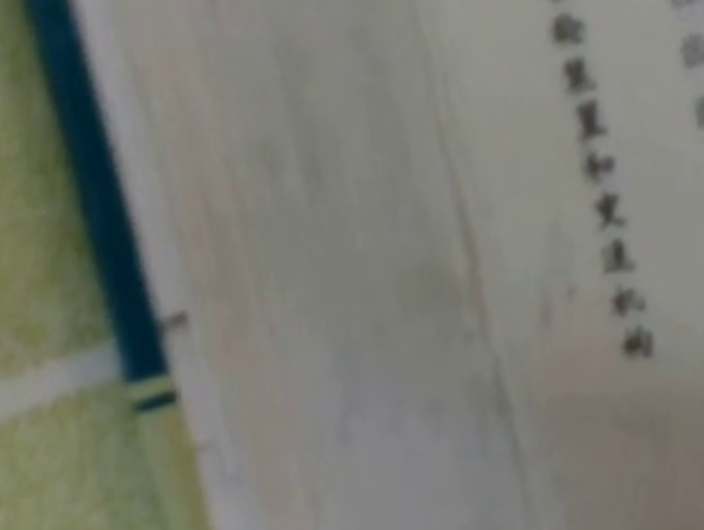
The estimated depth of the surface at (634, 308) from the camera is 15 cm.
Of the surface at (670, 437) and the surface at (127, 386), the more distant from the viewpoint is the surface at (670, 437).
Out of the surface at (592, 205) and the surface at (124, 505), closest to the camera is the surface at (124, 505).
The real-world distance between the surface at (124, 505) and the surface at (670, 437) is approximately 6 cm.
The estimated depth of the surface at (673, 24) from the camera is 15 cm.
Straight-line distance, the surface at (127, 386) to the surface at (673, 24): 7 cm.
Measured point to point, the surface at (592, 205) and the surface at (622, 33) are 2 cm apart.
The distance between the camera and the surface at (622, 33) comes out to 15 cm.
